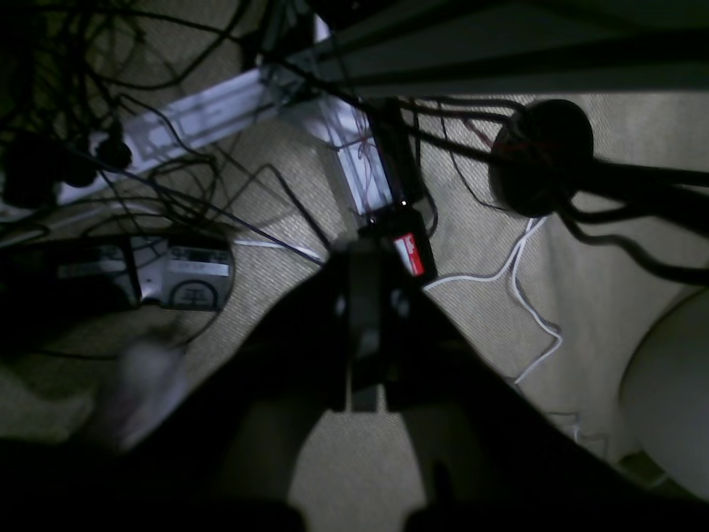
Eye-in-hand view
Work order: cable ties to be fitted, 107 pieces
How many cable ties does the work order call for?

107 pieces

Distance of the spot at (x=190, y=335) relative to the labelled black box at pixel (x=414, y=250)?

Roughly 0.395 metres.

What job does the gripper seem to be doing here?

It seems to be reaching in among cables and small devices, but the exact task isn't clear.

Now determine: the labelled black box at pixel (x=414, y=250) or the spot at (x=314, y=457), which is farther from the camera?

The spot at (x=314, y=457) sits farther back.

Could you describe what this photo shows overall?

A dark gripper reaches in from the bottom of a dim view of a beige, textured surface. Tangled black cables, a few thin white cords and some dark devices with labels are spread around it. A pale metallic bar runs across the upper left, and a large rounded pale object sits at the right edge.

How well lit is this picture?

Dim, with deep shadows

